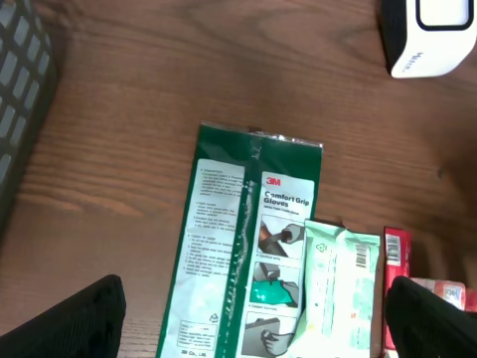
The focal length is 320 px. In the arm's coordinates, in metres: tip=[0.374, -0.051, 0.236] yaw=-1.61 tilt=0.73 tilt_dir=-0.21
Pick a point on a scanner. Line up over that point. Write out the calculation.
Scanner: pixel (429, 36)
Going straight down, the gripper lands at: (216, 273)
Error right in the image ≈ 0.223 m
Error up in the image ≈ 0.254 m
Image right, in the arm's axes = (cos(yaw), sin(yaw)) = (cos(-1.61), sin(-1.61)) = (-0.039, -0.999)
Image up, in the arm's axes = (-sin(yaw), cos(yaw)) = (0.999, -0.039)
Move = error right × image right + error up × image up = 0.223 × (-0.039, -0.999) + 0.254 × (0.999, -0.039) = (0.245, -0.233) m
Goal = tip + move = (0.374, -0.051) + (0.245, -0.233) = (0.619, -0.284) m
Distance to move = √(0.245² + (-0.233)²) = 0.338 m
Lined up before moving (within 0.02 m)? 0.338 ≥ 0.02, so no
